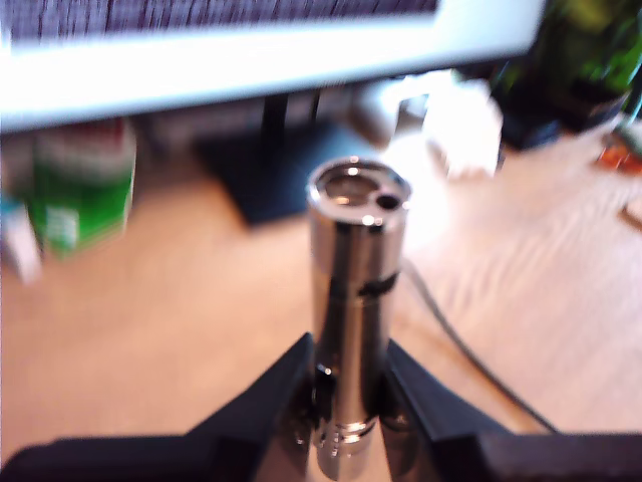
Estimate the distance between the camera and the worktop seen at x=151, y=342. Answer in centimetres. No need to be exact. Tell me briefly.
About 33 centimeters from the camera.
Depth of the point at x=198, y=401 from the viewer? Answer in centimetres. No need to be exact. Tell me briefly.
Roughly 30 centimeters.
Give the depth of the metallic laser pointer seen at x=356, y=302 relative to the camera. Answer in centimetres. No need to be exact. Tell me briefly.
About 8 centimeters.
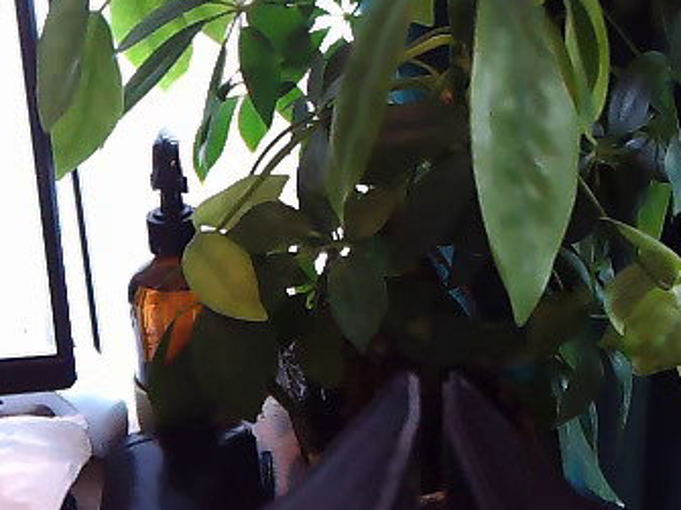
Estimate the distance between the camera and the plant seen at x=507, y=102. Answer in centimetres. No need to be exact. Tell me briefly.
About 22 centimeters from the camera.
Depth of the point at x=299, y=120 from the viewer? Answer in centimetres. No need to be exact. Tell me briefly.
Roughly 49 centimeters.
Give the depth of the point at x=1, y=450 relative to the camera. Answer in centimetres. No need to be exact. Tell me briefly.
About 51 centimeters.
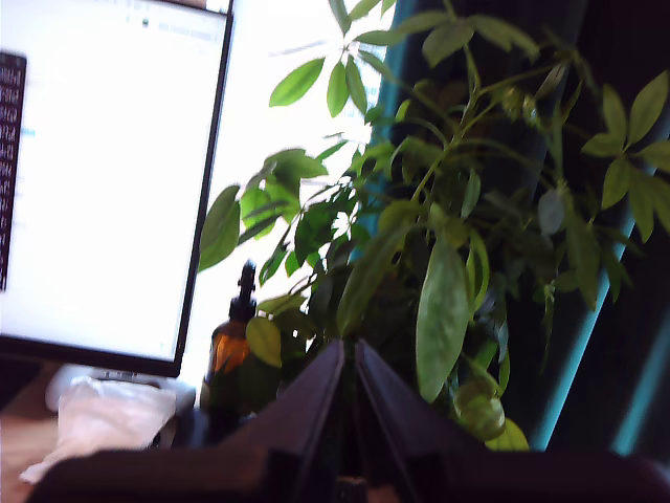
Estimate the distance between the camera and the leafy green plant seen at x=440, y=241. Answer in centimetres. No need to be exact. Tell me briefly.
About 25 centimeters from the camera.
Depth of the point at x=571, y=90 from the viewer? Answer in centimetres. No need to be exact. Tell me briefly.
Roughly 49 centimeters.
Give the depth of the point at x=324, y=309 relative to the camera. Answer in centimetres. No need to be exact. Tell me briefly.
About 44 centimeters.
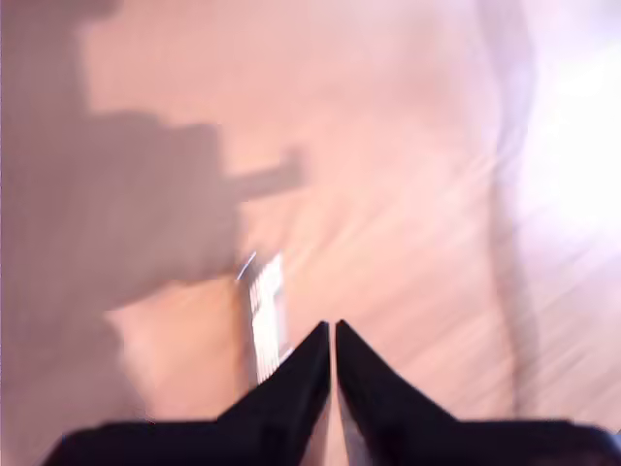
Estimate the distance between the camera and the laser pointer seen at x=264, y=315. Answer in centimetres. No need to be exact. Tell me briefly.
About 22 centimeters from the camera.
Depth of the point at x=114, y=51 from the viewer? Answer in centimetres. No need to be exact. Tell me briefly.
Roughly 18 centimeters.
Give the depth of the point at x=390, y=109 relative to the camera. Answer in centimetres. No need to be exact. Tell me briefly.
About 24 centimeters.
